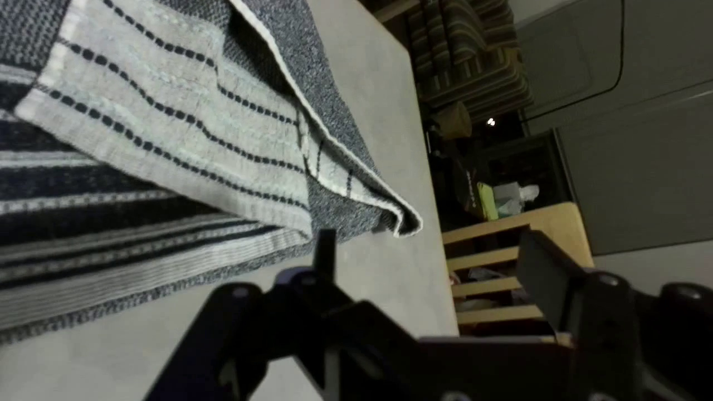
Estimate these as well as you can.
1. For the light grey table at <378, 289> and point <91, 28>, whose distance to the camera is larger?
The light grey table at <378, 289>
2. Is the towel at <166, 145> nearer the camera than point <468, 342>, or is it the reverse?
Point <468, 342>
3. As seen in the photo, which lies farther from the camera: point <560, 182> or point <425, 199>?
Point <560, 182>
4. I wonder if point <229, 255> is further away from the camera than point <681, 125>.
No
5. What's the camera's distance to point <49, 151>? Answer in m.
0.189 metres
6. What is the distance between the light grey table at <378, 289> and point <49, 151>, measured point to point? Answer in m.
0.297 metres
